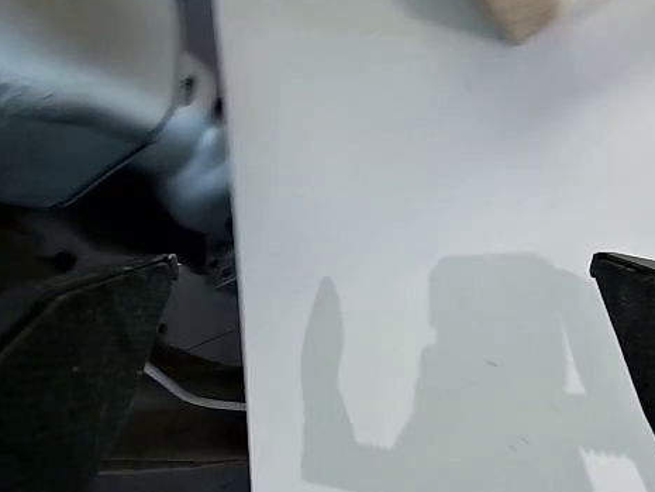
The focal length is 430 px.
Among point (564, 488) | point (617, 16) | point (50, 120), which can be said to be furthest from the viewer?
point (50, 120)

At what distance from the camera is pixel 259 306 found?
207 mm

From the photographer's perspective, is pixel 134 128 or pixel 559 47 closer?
pixel 559 47

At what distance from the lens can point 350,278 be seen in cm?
18.4

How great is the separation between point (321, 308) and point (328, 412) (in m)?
0.042

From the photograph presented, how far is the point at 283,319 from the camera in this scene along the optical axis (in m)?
0.196

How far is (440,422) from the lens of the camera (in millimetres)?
143

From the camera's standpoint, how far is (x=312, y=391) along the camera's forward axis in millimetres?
175

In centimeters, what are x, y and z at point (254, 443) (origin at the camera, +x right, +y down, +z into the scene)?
(-3.0, 8.2, 18.3)

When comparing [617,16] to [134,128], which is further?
[134,128]

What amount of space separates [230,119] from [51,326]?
0.230m

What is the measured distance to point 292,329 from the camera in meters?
0.191

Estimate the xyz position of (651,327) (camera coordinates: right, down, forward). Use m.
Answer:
(0.059, 0.015, 0.073)

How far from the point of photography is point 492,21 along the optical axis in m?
0.184

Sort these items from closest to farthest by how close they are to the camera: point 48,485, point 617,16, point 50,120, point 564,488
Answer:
point 48,485
point 564,488
point 617,16
point 50,120

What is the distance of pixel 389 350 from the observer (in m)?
0.163

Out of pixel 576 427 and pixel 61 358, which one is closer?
pixel 61 358

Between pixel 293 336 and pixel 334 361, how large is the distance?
25 millimetres

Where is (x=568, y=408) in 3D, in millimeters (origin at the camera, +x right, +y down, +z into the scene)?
(73, 49, 123)

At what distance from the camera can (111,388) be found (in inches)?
3.17

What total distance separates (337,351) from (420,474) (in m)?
0.054
